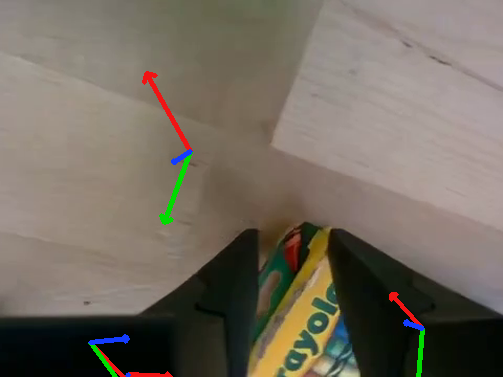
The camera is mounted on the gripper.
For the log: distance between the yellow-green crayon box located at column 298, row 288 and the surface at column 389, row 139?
5.7 cm

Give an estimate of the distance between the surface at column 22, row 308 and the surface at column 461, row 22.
16.2 cm

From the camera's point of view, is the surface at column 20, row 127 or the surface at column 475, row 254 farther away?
The surface at column 475, row 254

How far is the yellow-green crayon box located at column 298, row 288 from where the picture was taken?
10.4 cm

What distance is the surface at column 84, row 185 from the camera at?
9.8 cm

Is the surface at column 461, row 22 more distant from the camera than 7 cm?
Yes

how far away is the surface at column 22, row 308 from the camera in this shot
10.4 cm

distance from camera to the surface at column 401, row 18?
10.2 cm

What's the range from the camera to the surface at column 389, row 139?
11.2 cm

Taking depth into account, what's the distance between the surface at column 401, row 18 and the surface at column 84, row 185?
10.6 cm

